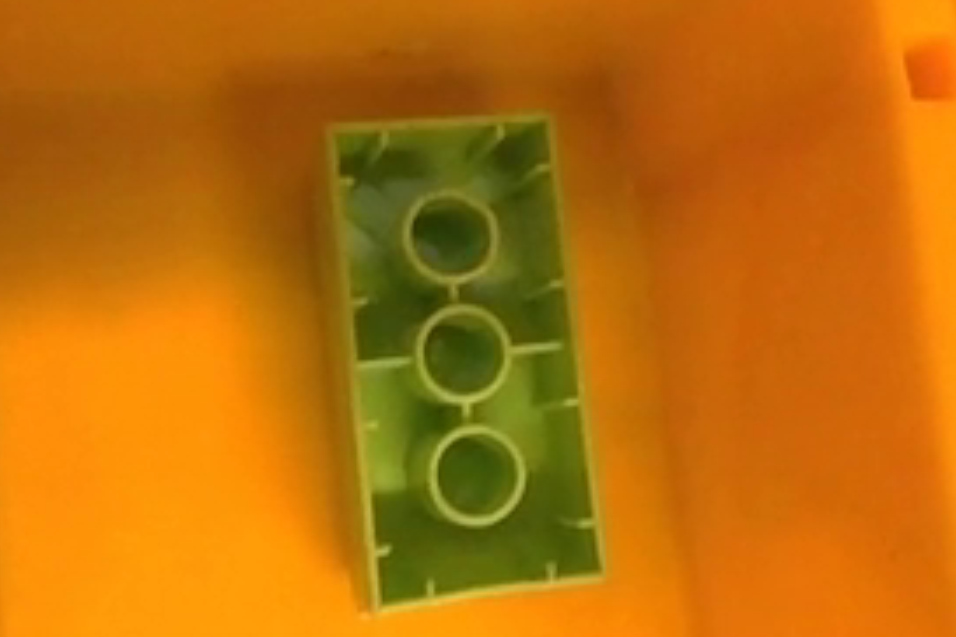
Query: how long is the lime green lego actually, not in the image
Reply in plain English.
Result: Best guess, 6.3 centimeters.
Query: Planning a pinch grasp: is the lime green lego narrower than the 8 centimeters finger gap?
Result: Yes.
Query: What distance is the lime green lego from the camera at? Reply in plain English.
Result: Depth: 18.4 centimeters.
